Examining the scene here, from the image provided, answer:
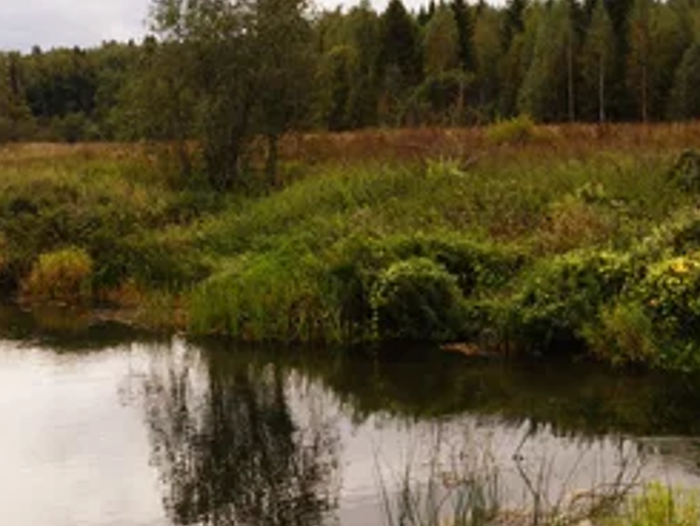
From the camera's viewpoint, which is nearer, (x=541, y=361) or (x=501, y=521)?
(x=501, y=521)

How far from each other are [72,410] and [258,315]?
547 cm

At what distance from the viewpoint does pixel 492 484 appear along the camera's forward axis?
11.0 m

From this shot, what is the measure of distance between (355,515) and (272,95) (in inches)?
790

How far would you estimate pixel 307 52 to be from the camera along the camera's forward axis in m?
29.6

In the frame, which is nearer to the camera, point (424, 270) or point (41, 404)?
point (41, 404)

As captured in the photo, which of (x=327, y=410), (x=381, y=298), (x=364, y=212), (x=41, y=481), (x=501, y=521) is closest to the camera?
(x=501, y=521)

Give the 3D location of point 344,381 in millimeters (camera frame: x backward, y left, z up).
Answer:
(-17126, 108, -1765)

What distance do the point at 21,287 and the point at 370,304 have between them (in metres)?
9.67

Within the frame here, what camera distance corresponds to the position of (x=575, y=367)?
17580 millimetres

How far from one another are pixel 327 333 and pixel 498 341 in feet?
9.87

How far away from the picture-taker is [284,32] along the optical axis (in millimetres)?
29336

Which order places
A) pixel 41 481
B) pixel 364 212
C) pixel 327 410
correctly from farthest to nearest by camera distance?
1. pixel 364 212
2. pixel 327 410
3. pixel 41 481

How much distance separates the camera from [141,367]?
59.7ft

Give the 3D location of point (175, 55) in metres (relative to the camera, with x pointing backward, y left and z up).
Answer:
(-29.39, 4.65, 5.51)

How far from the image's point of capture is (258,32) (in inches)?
1151

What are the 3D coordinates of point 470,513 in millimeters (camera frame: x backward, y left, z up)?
(-10411, -1059, -2230)

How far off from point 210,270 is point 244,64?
7.81 meters

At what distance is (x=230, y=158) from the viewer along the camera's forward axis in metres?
30.0

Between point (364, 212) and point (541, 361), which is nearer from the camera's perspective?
point (541, 361)

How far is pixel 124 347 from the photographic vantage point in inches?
784

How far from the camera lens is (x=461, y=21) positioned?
71456 millimetres

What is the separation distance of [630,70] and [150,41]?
108 ft
